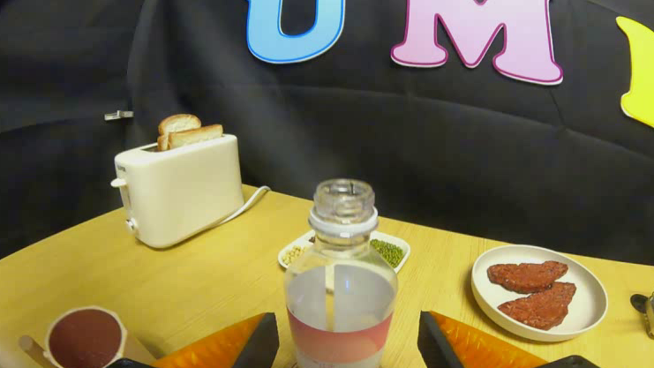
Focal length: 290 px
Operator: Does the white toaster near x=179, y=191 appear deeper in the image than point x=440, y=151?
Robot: no
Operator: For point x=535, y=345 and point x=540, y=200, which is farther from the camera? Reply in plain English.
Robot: Point x=540, y=200, I'd say.
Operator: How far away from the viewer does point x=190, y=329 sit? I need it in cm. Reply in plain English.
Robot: Estimated at 23.9 centimeters.
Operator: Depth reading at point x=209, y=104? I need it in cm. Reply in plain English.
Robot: Approximately 76.1 centimeters.
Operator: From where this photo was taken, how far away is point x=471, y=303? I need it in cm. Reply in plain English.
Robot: Depth: 28.0 centimeters.
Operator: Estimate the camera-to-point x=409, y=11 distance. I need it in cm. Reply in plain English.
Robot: 48.3 centimeters, roughly.
